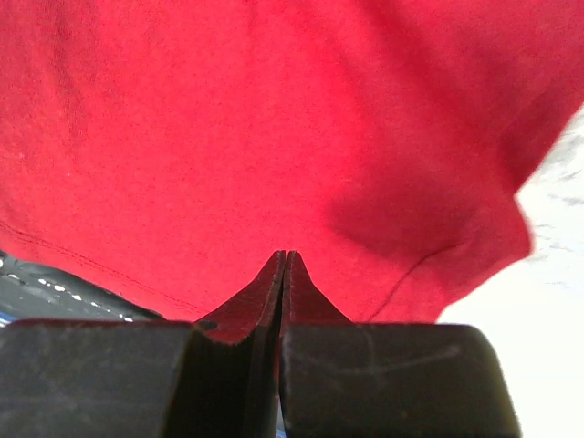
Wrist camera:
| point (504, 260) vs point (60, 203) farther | point (60, 203) |
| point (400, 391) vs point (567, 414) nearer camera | point (400, 391) |
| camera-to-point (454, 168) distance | 0.15 metres |
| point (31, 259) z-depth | 0.23 metres |
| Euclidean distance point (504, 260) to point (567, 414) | 0.14 metres |
